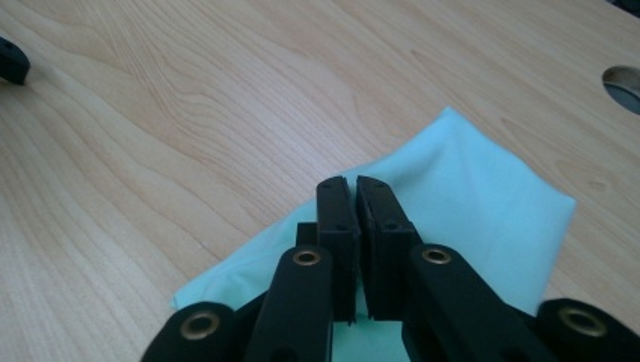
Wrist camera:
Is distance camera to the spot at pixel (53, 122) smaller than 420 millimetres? Yes.
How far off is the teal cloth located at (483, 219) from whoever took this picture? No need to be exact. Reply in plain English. Depth: 161 millimetres.
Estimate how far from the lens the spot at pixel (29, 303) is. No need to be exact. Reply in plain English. Depth: 134 millimetres.
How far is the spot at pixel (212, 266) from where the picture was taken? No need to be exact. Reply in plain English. Close to 146 millimetres.
